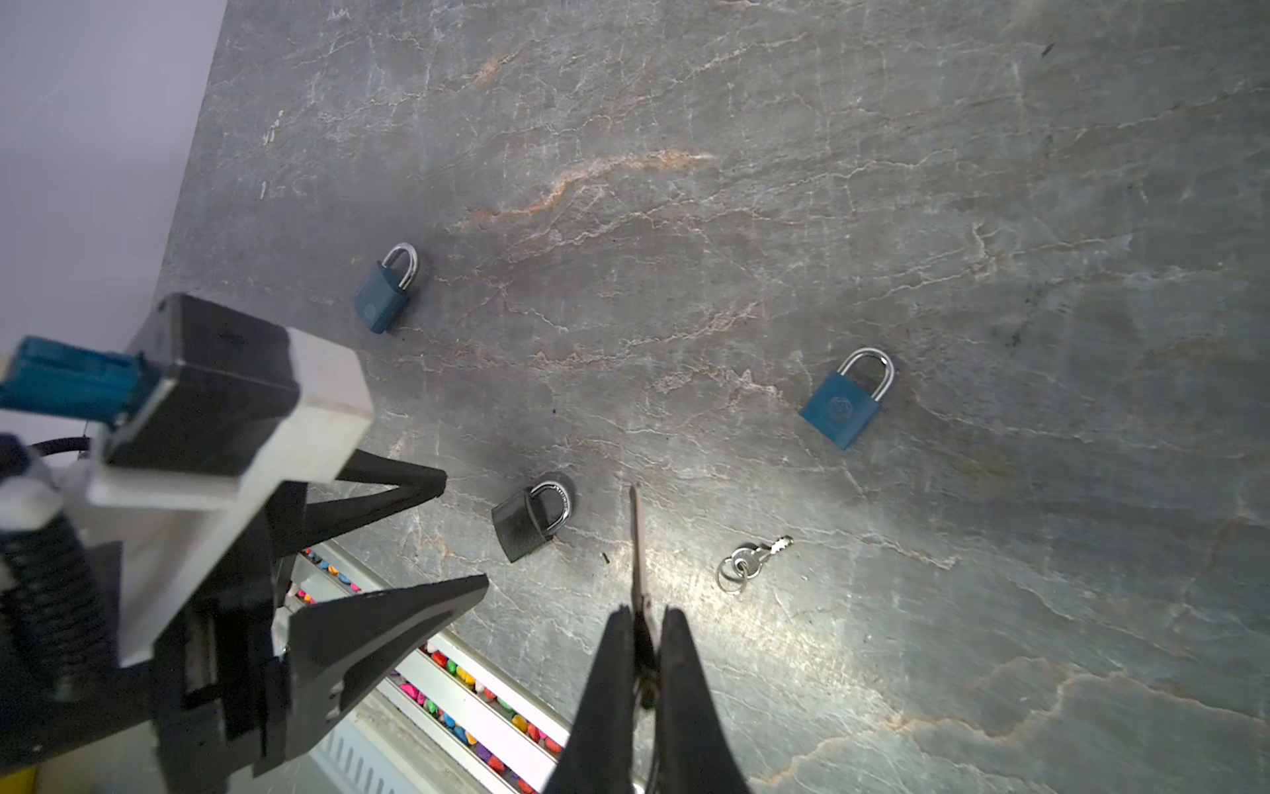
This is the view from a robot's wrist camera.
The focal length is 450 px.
the blue padlock at <840, 409> size along longest axis (centimetres) = 4
